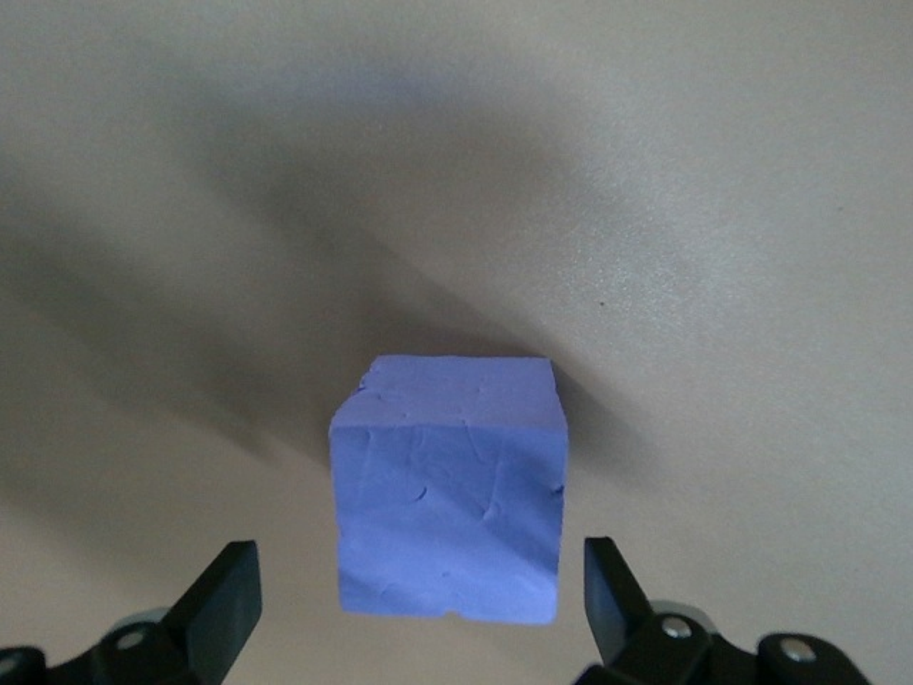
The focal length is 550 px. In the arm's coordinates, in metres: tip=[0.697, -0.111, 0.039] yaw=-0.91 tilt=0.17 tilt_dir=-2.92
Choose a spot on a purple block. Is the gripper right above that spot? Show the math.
Purple block: pixel (448, 445)
Going straight down, the gripper lands at: (423, 545)
Offset right in the picture ~ 0.009 m
Offset up in the picture ~ 0.041 m
Picture right, in the arm's axes = (cos(yaw), sin(yaw)) = (cos(-0.91), sin(-0.91)) = (0.614, -0.790)
Picture up, in the arm's axes = (-sin(yaw), cos(yaw)) = (0.790, 0.614)
Move = offset right * picture right + offset up * picture up = 0.009 * (0.614, -0.790) + 0.041 * (0.790, 0.614) = (0.038, 0.018) m
Target = tip + move = (0.697, -0.111) + (0.038, 0.018) = (0.735, -0.093) m
Length of the move = sqrt(0.038**2 + 0.018**2) = 0.042 m
Lined up (within 0.02 m)? 0.042 >= 0.02, so no
